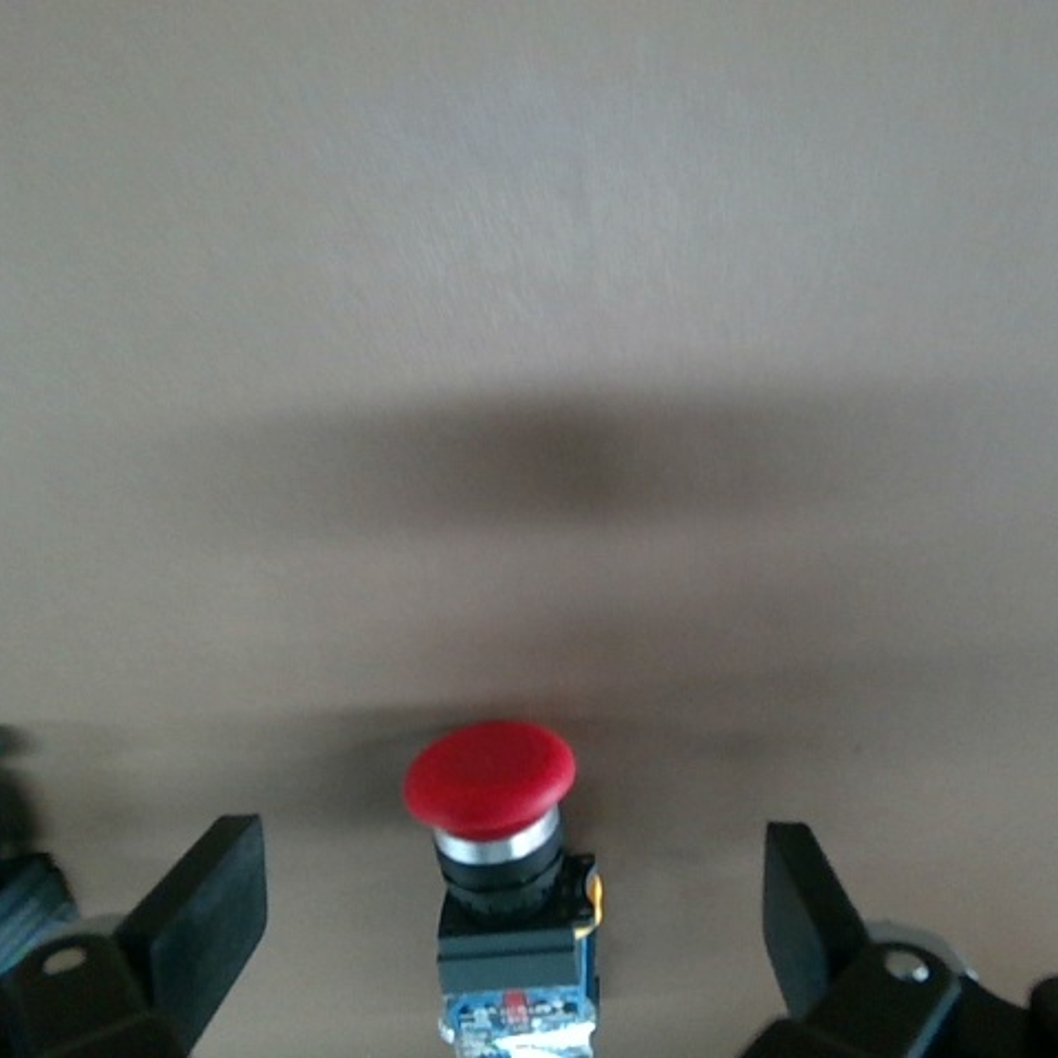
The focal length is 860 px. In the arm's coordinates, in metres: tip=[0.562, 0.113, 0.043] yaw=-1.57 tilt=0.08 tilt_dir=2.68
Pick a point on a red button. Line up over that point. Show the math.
Red button: pixel (481, 783)
Spot straight below the gripper: (533, 779)
Offset right in the picture ~ -0.012 m
Offset up in the picture ~ -0.001 m
Picture right, in the arm's axes = (cos(yaw), sin(yaw)) = (cos(-1.57), sin(-1.57)) = (0.001, -1.000)
Picture up, in the arm's axes = (-sin(yaw), cos(yaw)) = (1.000, 0.001)
Move = offset right * picture right + offset up * picture up = -0.012 * (0.001, -1.000) + (-0.001) * (1.000, 0.001) = (-0.001, 0.012) m
Target = tip + move = (0.562, 0.113) + (-0.001, 0.012) = (0.561, 0.125) m
Distance to move = sqrt((-0.001)**2 + 0.012**2) = 0.012 m
Lined up to begin with (within 0.02 m)? 0.012 < 0.02, so yes
